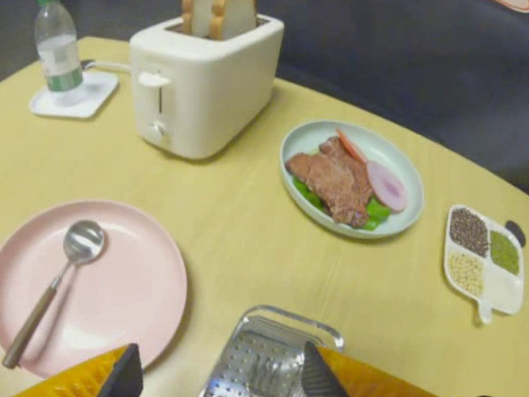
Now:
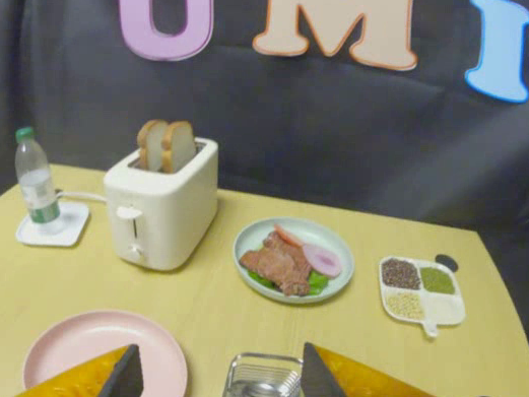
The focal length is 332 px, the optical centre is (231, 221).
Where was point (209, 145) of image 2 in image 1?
[273, 23]
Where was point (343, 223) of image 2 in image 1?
[416, 151]
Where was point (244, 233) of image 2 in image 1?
[298, 130]
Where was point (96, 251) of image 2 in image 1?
[115, 128]
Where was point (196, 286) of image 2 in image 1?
[225, 185]
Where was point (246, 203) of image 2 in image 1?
[306, 99]
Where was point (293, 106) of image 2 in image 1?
[385, 6]
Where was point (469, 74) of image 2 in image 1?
out of view
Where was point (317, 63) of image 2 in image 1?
out of view
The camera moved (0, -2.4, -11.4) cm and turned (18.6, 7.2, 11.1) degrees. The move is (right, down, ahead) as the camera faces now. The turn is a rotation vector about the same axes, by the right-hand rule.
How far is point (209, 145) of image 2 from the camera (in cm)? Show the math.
Same point in image 1: (273, 23)
Lens distortion: too large to triangulate
Depth ≈ 59.9 cm
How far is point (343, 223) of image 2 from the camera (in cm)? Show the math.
Same point in image 1: (416, 151)
Lens distortion: too large to triangulate
Depth ≈ 67.7 cm
